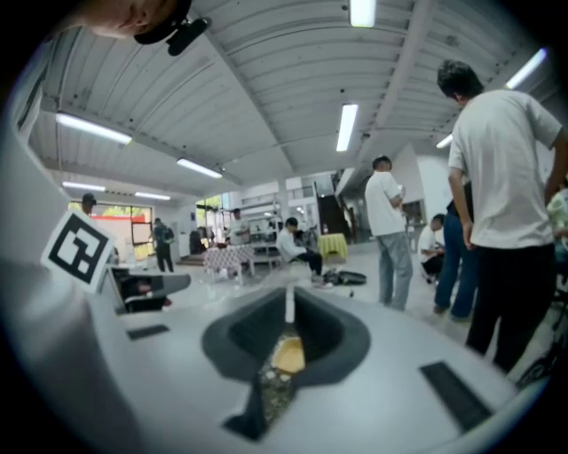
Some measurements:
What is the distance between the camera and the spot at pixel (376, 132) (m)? 2.02 metres.
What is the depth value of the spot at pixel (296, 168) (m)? 3.86 metres.
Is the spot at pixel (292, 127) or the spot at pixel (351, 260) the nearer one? The spot at pixel (292, 127).
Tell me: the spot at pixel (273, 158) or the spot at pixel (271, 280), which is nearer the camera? The spot at pixel (271, 280).
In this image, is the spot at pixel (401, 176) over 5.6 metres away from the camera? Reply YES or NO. NO.
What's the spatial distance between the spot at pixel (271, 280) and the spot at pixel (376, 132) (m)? 3.63 metres.
